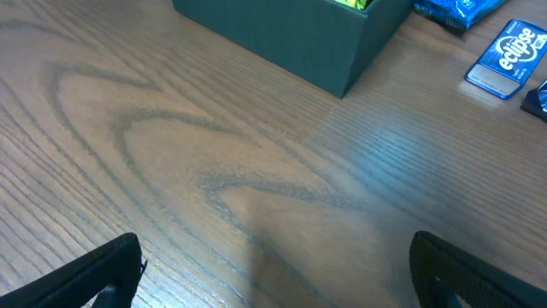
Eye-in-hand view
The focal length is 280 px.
How far is it from the fingertips to the smaller blue pack @ <500, 72> (centimetres)? Answer: 24.7 cm
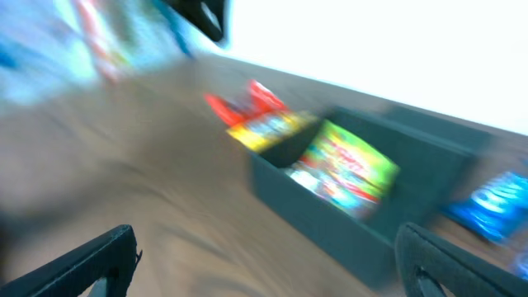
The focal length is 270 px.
How far is it from the fingertips to the smaller blue pack @ <492, 213> (centimetres)? Answer: 33.1 cm
